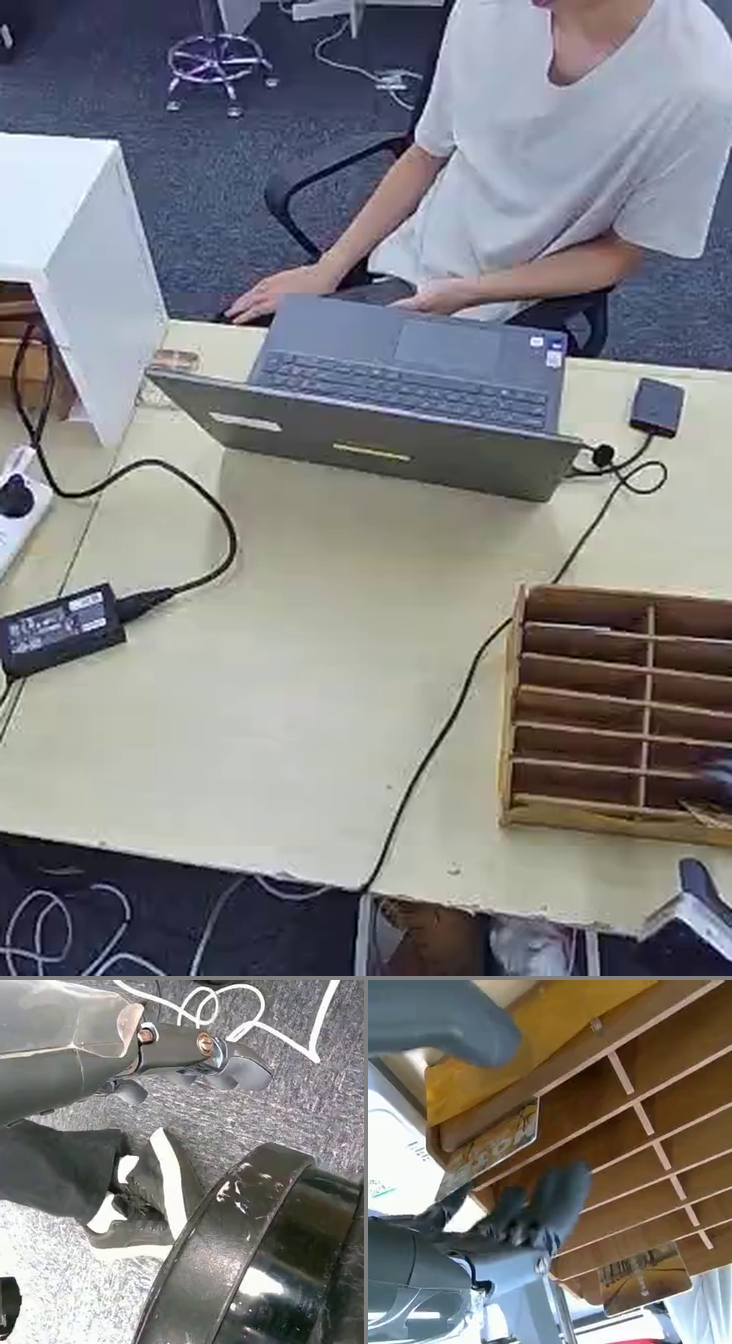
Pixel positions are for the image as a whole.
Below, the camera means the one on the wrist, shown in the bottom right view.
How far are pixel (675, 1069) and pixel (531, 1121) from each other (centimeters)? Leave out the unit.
7
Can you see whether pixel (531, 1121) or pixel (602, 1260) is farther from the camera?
pixel (602, 1260)
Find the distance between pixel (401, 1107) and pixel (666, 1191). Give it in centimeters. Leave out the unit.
16
